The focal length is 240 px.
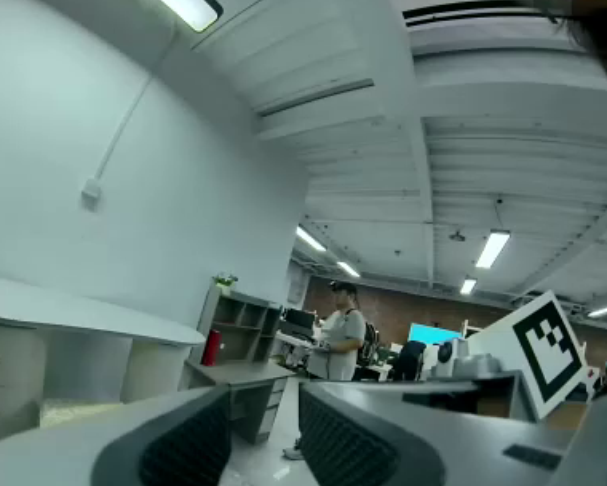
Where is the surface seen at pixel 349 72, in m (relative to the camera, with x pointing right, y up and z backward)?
(0.370, 1.262, -1.630)

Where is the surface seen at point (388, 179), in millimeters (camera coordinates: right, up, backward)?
(938, 689, -2605)

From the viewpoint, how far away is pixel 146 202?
1.41 metres

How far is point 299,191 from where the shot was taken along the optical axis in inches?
111.58

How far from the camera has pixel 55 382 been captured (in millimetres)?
834

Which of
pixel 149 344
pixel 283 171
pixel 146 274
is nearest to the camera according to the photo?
pixel 149 344

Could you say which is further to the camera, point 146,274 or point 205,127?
point 205,127

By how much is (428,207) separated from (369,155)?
870mm

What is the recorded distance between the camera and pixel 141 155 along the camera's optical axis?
1364mm

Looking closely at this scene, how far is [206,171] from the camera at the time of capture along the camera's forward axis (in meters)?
1.80

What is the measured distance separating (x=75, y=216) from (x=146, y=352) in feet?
2.99

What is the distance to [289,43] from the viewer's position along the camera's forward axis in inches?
59.08

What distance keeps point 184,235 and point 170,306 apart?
542mm

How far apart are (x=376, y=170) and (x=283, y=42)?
151.5 cm

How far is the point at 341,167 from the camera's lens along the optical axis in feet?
8.64

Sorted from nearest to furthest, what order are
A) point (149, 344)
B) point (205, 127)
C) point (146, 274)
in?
1. point (149, 344)
2. point (146, 274)
3. point (205, 127)

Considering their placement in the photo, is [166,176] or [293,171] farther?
[293,171]

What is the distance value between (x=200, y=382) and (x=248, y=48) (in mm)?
2563

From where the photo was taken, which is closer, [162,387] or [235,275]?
[162,387]

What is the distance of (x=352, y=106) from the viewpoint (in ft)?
5.94

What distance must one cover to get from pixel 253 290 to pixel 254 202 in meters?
0.85

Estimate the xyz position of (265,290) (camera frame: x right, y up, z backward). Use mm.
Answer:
(-378, -484, -2406)

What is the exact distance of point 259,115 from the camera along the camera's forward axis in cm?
222.5
